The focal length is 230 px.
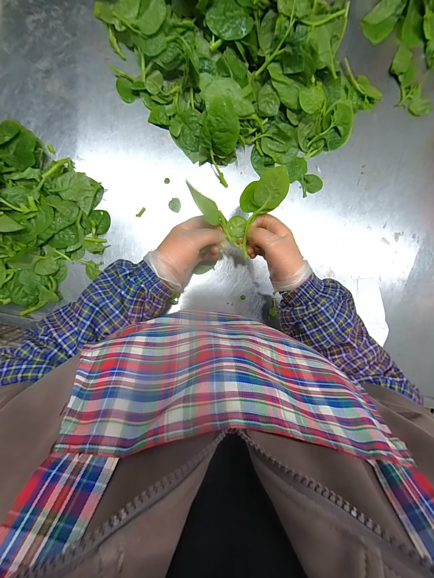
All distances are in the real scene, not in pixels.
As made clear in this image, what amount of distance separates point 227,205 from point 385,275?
373mm

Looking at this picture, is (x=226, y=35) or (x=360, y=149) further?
(x=360, y=149)

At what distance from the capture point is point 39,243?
41.4 centimetres

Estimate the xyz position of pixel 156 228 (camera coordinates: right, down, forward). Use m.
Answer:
(-0.119, -0.119, 0.448)

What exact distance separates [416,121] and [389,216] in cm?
20.3

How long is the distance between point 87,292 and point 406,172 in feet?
2.133

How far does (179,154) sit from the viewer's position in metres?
0.441

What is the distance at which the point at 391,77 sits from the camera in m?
0.472

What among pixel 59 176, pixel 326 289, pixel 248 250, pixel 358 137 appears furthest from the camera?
pixel 358 137

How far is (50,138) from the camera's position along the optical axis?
1.362 feet

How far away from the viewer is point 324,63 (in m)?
0.398

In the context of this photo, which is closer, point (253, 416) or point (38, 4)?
point (253, 416)

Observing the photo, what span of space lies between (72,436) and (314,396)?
0.182m

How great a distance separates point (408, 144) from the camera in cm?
47.7

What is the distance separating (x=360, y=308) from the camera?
0.479 m

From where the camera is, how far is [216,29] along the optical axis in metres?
0.380

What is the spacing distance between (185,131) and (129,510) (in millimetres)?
514

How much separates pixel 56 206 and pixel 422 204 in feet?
2.389

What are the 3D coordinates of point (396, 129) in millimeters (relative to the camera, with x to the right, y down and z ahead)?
(368, -329, 470)

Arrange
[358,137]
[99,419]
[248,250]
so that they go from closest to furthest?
[99,419], [248,250], [358,137]

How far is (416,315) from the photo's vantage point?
0.519m

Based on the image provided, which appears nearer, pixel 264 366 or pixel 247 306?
pixel 264 366

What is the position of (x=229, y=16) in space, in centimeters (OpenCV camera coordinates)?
(2.0, -44.7, 37.4)
